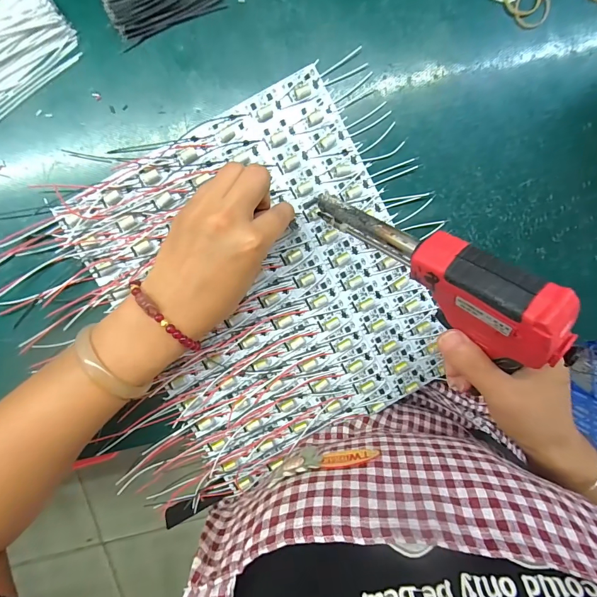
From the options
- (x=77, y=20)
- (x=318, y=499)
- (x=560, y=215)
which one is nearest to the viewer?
(x=318, y=499)

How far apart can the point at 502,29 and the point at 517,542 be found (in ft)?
1.22

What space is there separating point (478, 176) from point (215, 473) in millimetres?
356

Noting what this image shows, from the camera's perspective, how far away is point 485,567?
0.18 meters

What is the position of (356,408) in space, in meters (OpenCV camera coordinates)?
(0.053, 0.102, 0.329)

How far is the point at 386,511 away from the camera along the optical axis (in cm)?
19.6

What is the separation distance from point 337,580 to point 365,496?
43 mm

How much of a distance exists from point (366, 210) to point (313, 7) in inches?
6.55

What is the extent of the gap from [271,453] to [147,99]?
31.9 cm

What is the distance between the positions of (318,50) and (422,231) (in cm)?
17.3

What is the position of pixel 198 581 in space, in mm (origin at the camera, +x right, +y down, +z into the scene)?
(-54, 152, 191)

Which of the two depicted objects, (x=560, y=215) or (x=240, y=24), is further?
(x=560, y=215)

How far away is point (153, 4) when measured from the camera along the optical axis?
26.8cm

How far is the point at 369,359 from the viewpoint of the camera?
0.33 metres

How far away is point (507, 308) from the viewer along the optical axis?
0.589 ft

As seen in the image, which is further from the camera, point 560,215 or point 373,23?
point 560,215

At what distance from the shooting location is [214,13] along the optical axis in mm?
276

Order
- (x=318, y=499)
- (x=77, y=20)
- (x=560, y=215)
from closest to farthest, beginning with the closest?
(x=318, y=499)
(x=77, y=20)
(x=560, y=215)

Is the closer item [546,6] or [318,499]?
[318,499]

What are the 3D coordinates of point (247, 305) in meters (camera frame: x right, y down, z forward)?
(-0.044, 0.006, 0.308)

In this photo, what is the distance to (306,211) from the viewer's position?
305 mm

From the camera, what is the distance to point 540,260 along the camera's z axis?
32.8cm

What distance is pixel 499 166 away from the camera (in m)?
0.31
